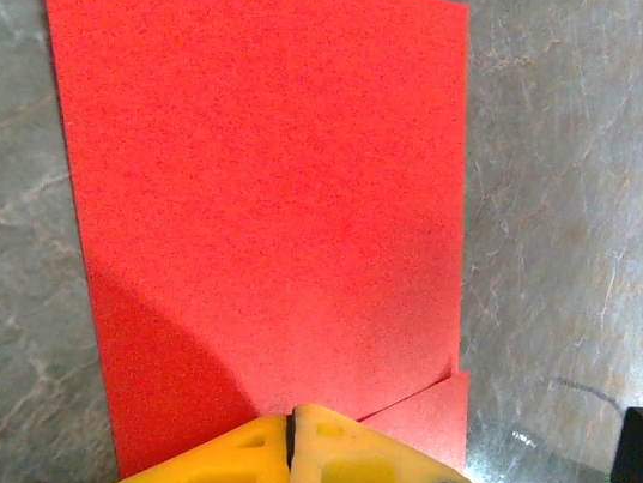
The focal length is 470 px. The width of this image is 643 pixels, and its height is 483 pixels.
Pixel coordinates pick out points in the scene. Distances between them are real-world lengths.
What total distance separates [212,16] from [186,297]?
0.045m

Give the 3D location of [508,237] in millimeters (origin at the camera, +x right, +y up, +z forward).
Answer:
(65, 1, 168)

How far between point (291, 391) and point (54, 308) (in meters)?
0.049

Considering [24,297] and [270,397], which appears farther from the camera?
[270,397]

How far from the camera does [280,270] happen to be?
89 millimetres

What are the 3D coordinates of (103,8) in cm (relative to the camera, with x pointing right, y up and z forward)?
(-3.0, 3.2, 6.3)

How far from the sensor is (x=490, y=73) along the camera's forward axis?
15.0 centimetres

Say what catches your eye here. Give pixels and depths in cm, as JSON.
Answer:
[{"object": "thin bright red paper sheet", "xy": [262, 210], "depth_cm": 8.5}]

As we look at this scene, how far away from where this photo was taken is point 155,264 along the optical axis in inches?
2.77

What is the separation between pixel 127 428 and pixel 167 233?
1.20 inches

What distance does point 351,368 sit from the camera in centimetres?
10.7

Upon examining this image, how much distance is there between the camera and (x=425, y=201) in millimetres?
125

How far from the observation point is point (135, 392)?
0.070 meters

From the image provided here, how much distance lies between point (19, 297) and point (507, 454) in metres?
0.184

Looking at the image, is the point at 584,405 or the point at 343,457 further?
the point at 584,405

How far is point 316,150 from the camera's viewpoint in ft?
0.309

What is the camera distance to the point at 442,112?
12.9 centimetres

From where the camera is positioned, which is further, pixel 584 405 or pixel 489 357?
pixel 584 405
